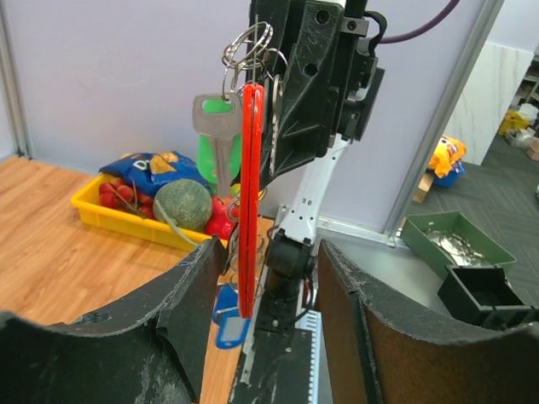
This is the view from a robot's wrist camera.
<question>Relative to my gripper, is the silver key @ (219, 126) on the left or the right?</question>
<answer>left</answer>
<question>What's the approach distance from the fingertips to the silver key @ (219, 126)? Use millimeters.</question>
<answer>50</answer>
